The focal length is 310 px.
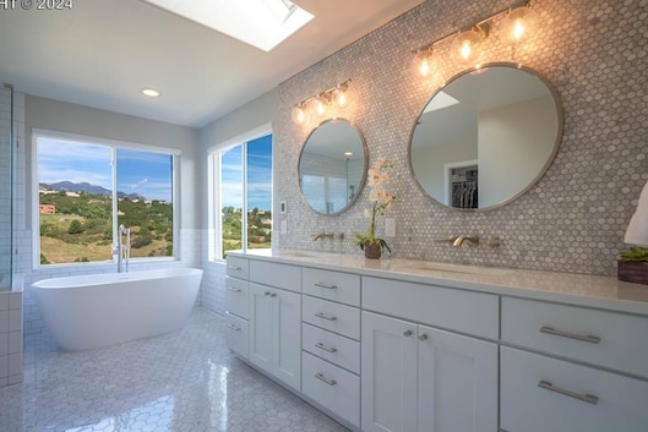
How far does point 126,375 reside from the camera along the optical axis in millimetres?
2363

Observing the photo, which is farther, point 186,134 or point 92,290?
point 186,134

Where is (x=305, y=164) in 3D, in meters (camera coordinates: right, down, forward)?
(-0.18, -0.47, 2.91)

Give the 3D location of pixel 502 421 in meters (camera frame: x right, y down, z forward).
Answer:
(0.65, 0.75, 1.11)

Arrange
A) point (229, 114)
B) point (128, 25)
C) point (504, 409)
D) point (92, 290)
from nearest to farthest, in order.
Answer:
1. point (504, 409)
2. point (128, 25)
3. point (92, 290)
4. point (229, 114)

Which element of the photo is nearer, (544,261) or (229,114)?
(544,261)

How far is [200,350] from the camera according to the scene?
9.42 feet

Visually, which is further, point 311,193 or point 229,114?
point 229,114

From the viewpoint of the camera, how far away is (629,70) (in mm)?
1352

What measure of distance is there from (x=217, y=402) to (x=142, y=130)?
3.66m

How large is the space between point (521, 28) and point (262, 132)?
2551 mm

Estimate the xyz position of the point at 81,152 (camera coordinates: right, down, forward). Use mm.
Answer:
(-3011, -782, 3783)

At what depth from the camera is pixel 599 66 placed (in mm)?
1420

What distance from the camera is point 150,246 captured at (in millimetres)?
4248

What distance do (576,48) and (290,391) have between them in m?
2.53

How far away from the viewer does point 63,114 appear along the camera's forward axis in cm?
356

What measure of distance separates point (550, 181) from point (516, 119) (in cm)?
37

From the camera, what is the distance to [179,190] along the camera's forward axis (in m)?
4.48

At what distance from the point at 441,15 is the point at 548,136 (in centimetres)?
100

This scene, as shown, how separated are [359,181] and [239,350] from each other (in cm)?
170

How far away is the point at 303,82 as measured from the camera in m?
2.93

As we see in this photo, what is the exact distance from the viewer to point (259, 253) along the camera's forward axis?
98.2 inches

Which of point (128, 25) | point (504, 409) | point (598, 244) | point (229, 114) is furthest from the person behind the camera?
point (229, 114)
